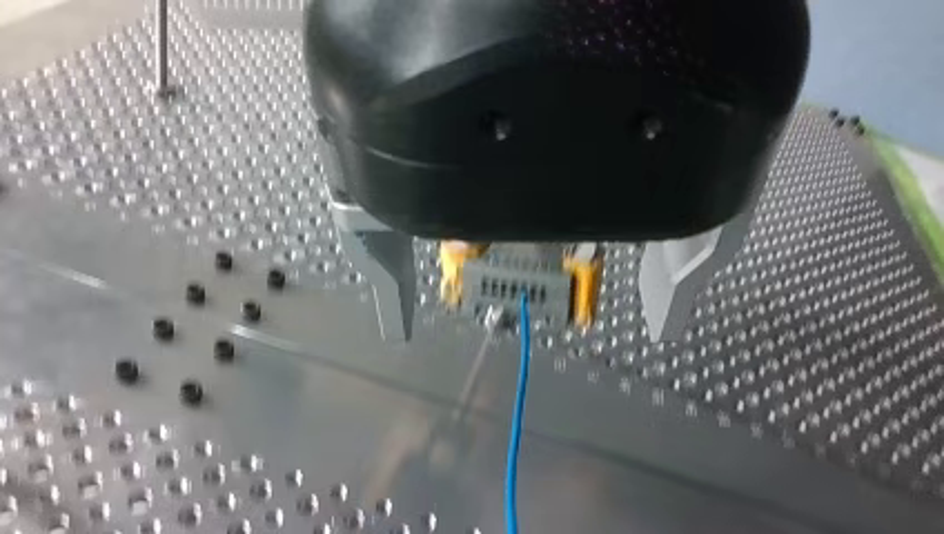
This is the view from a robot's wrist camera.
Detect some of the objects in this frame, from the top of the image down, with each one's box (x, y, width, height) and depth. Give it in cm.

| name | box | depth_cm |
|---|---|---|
| thin metal post | [154, 0, 17, 98] | 49.1 |
| small black cap | [214, 251, 20, 20] | 37.1 |
| small black cap | [267, 269, 20, 20] | 37.2 |
| small black cap | [187, 283, 20, 22] | 34.7 |
| small black cap | [243, 300, 20, 23] | 35.4 |
| small black cap | [154, 318, 20, 22] | 32.4 |
| small black cap | [214, 338, 22, 25] | 32.5 |
| small black cap | [114, 358, 26, 27] | 30.4 |
| small black cap | [180, 380, 25, 27] | 30.3 |

